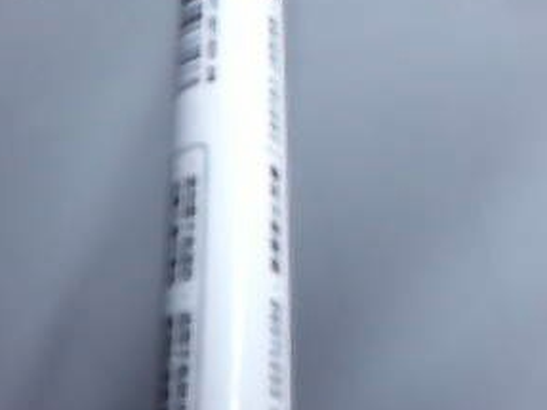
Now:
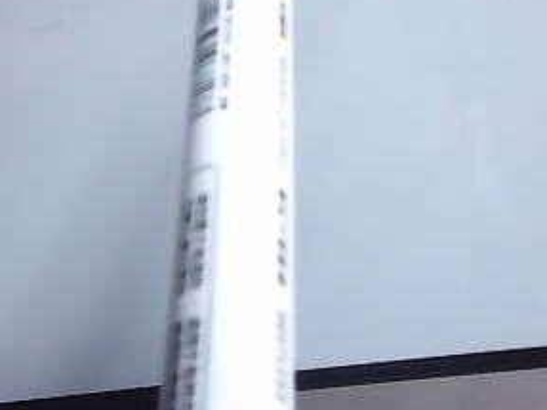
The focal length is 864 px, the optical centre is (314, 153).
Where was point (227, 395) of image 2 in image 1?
moved
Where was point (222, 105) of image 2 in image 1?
moved
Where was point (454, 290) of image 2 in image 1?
out of view
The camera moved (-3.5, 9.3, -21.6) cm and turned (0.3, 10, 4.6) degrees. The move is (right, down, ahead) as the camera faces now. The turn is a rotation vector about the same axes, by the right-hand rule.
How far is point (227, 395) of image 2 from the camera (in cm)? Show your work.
Match in image 1: it moved, so can't triangulate
Estimated depth ≈ 9.2 cm
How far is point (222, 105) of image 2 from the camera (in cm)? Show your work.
Match in image 1: it moved, so can't triangulate
Estimated depth ≈ 10.8 cm
